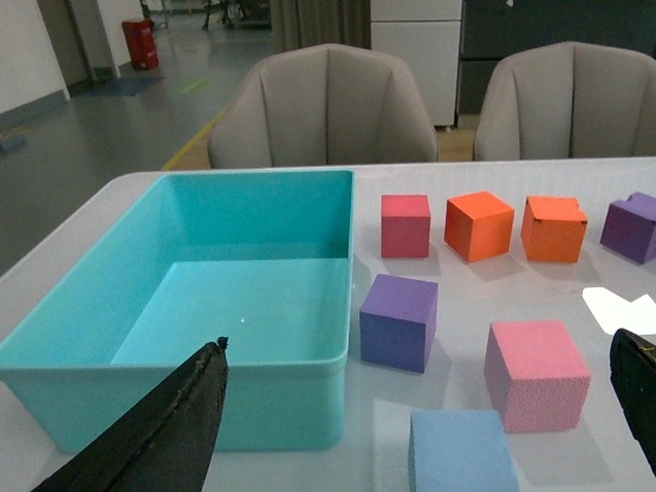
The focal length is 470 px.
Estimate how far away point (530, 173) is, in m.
0.821
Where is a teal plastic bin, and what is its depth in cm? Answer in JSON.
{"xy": [240, 257], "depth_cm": 60.1}
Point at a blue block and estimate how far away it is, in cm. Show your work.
Pixel: (461, 464)
Opposite edges: (409, 461), (511, 461)
Size in pixels = 511 − 409 = 102 px
Physical size ≈ 6.1 cm
Distance = focal length × physical size ÷ size in pixels = 470 × 6.1 ÷ 102 = 28.1 cm
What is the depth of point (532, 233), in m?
0.559
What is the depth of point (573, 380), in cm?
33.9
